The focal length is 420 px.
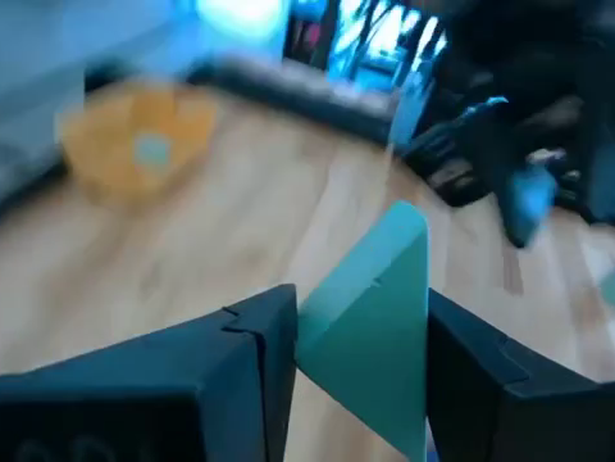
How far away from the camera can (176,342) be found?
0.065 meters

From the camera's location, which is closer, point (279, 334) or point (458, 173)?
point (279, 334)

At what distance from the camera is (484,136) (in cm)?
21.6

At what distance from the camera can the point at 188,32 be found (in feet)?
10.025

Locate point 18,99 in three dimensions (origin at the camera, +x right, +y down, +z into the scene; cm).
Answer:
(-138.0, -62.8, 198.7)

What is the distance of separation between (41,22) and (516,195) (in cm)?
333.1

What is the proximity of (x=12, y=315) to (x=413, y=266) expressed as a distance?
0.329m

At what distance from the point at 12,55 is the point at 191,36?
1.172 meters

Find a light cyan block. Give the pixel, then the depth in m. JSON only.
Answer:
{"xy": [367, 320], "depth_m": 0.088}

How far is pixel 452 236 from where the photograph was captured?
0.489 metres

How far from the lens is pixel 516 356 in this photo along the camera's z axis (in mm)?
67

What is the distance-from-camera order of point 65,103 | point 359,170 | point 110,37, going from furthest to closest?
point 110,37
point 65,103
point 359,170

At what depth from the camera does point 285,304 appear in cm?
9.2

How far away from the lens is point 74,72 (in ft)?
7.521

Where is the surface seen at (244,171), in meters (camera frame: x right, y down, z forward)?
(-0.076, -0.071, 0.499)

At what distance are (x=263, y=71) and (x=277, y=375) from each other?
0.693 metres

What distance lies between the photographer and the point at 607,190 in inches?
6.38

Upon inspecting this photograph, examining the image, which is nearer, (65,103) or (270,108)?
(270,108)
